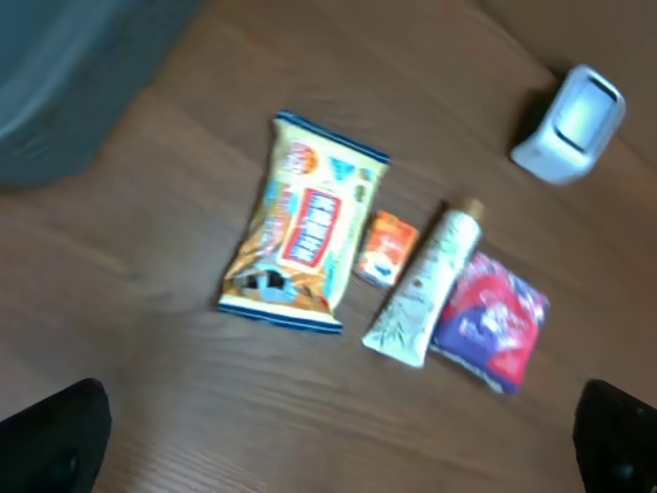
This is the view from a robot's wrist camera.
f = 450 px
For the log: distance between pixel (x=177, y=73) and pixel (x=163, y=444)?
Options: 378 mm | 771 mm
378 mm

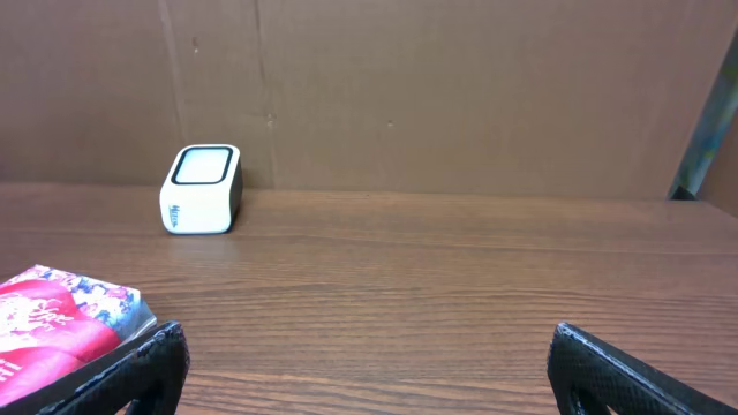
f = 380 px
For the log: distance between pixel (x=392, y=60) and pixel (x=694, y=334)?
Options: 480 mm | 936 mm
480 mm

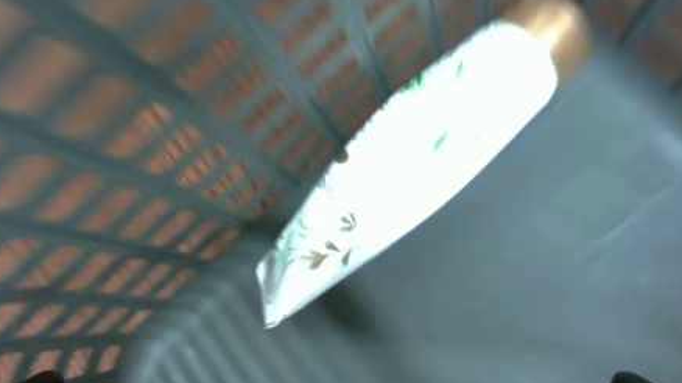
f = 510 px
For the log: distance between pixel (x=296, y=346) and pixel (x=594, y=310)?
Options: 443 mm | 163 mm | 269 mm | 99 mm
163 mm

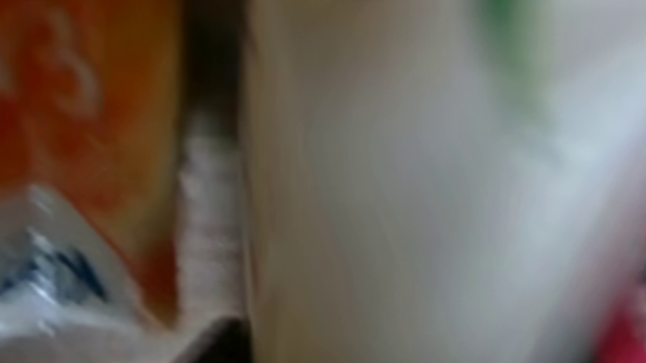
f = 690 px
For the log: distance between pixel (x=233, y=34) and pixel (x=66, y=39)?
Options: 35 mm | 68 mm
35 mm

